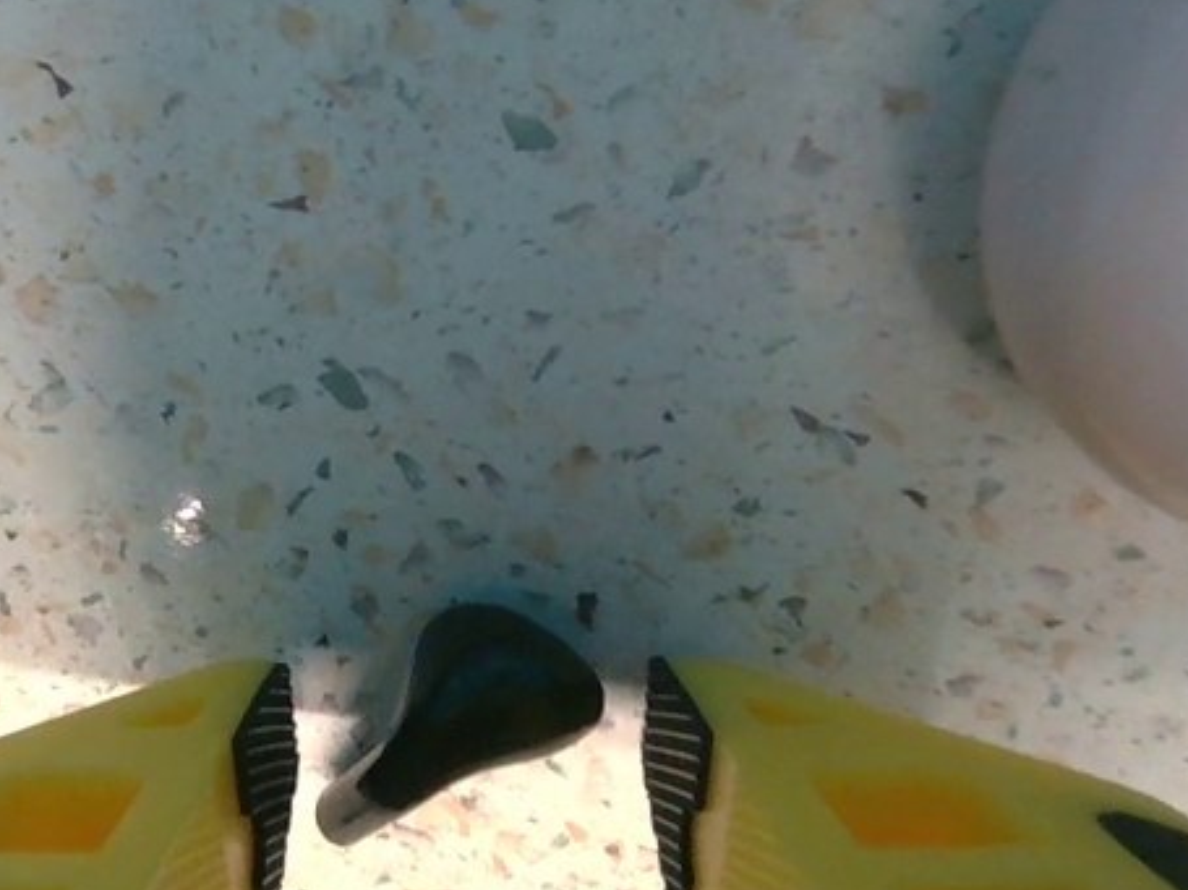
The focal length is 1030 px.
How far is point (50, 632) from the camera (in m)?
0.10
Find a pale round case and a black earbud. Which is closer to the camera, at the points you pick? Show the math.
Pale round case: pixel (1152, 311), depth ≈ 6.0 cm
Black earbud: pixel (471, 703), depth ≈ 8.5 cm
Comparison: 6.0 < 8.5
Closer to the camera: pale round case
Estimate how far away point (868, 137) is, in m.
0.08
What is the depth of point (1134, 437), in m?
0.07
